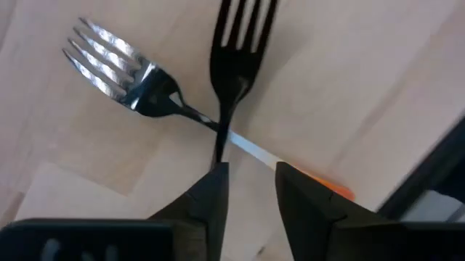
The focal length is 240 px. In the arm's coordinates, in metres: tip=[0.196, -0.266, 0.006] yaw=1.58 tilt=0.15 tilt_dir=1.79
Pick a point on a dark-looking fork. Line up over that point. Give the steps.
Dark-looking fork: at (237, 51)
Going straight down, the gripper lands at: (248, 158)
Error right in the picture ≈ -0.007 m
Error up in the picture ≈ 0.054 m
Picture right, in the arm's axes = (cos(yaw), sin(yaw)) = (cos(1.58), sin(1.58)) = (-0.009, 1.000)
Picture up, in the arm's axes = (-sin(yaw), cos(yaw)) = (-1.000, -0.009)
Move = error right * picture right + error up * picture up = -0.007 * (-0.009, 1.000) + 0.054 * (-1.000, -0.009) = (-0.054, -0.007) m
New position = tip + move = (0.196, -0.266) + (-0.054, -0.007) = (0.142, -0.273) m
Length of the move = sqrt((-0.054)^2 + (-0.007)^2) = 0.054 m
Lined up to begin with (within 0.02 m)? 0.054 >= 0.02, so no
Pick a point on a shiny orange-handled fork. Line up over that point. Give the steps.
Shiny orange-handled fork: at (120, 61)
Going straight down, the gripper lands at: (248, 158)
Error right in the picture ≈ -0.056 m
Error up in the picture ≈ 0.050 m
Picture right, in the arm's axes = (cos(yaw), sin(yaw)) = (cos(1.58), sin(1.58)) = (-0.009, 1.000)
Picture up, in the arm's axes = (-sin(yaw), cos(yaw)) = (-1.000, -0.009)
Move = error right * picture right + error up * picture up = -0.056 * (-0.009, 1.000) + 0.050 * (-1.000, -0.009) = (-0.049, -0.056) m
New position = tip + move = (0.196, -0.266) + (-0.049, -0.056) = (0.147, -0.322) m
Length of the move = sqrt((-0.049)^2 + (-0.056)^2) = 0.074 m
Lined up to begin with (within 0.02 m)? 0.074 >= 0.02, so no
